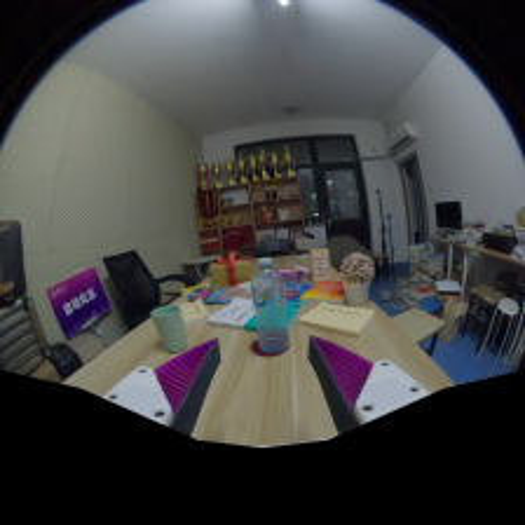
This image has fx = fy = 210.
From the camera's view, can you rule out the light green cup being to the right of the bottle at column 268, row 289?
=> Yes
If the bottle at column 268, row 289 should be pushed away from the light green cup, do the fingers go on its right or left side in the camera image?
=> Left
